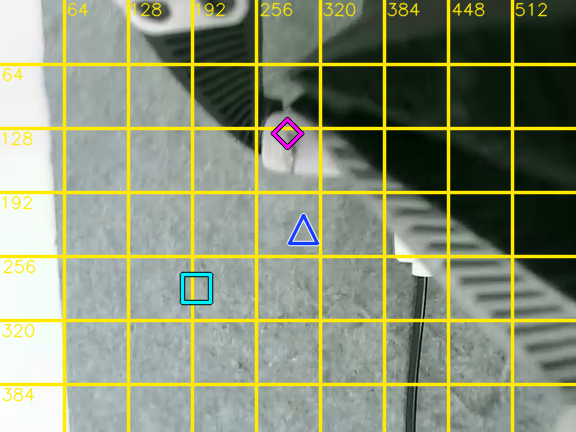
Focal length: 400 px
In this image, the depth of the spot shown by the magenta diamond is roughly 10.7 centimetres.
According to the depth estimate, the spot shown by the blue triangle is 27.4 centimetres from the camera.
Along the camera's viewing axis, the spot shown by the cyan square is 31.9 centimetres out.
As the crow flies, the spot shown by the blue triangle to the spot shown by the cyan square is 10.5 centimetres.
